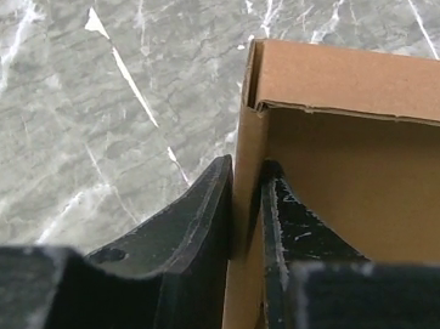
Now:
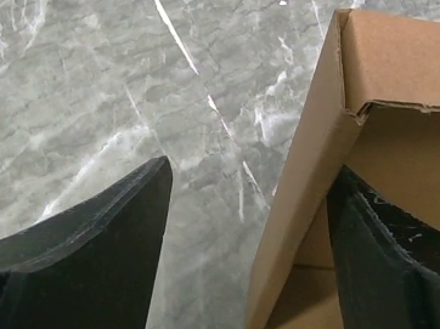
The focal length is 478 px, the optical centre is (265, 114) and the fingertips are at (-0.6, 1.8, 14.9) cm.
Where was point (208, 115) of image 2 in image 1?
[168, 168]
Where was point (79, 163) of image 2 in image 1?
[41, 226]
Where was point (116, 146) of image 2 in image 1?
[77, 206]
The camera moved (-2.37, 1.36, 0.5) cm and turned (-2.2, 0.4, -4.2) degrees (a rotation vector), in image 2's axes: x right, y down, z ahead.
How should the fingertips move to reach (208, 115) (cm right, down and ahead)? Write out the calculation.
Match in image 1: (168, 168)
Lens distortion: small
With the camera's turn undone = (168, 168) rotated by (2.2, -0.4, 4.2) degrees = (162, 142)
Disparity in x = 162 - 208 = -46 px
Pixels from centre = 162 - 265 = -103 px
Depth = (focal length × move right - pixels from centre × move ahead) / disparity = (478 × (-2.37) - (-103) × 0.5) / (-46) = (-1132.86 - (-51.5)) / (-46) = -1081.36 / (-46) = 23.5 cm
Right of the camera = (x - centre x) × depth / focal length = (208 - 265) × 23.5 / 478 = -2.8 cm
Down from the camera = (y - centre y) × depth / focal length = (115 - 114) × 23.5 / 478 = 0.0 cm
Offset = (right, down, depth) - fingertips = (-2.8, 0.0, 23.5) - (-0.6, 1.8, 14.9) = (-2.2, -1.8, 8.6) cm
Would the fingertips close on that exact spot? no
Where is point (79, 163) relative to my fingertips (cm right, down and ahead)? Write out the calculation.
Match in image 1: (41, 226)
Lens distortion: small
With the camera's turn undone = (41, 226) rotated by (2.2, -0.4, 4.2) degrees = (32, 190)
Disparity in x = 32 - 79 = -47 px
Pixels from centre = 32 - 265 = -233 px
Depth = (focal length × move right - pixels from centre × move ahead) / disparity = (478 × (-2.37) - (-233) × 0.5) / (-47) = (-1132.86 - (-116.5)) / (-47) = -1016.36 / (-47) = 21.6 cm
Right of the camera = (x - centre x) × depth / focal length = (79 - 265) × 21.6 / 478 = -8.4 cm
Down from the camera = (y - centre y) × depth / focal length = (163 - 114) × 21.6 / 478 = 2.2 cm
Offset = (right, down, depth) - fingertips = (-8.4, 2.2, 21.6) - (-0.6, 1.8, 14.9) = (-7.8, 0.4, 6.7) cm
Would the fingertips close on that exact spot? no
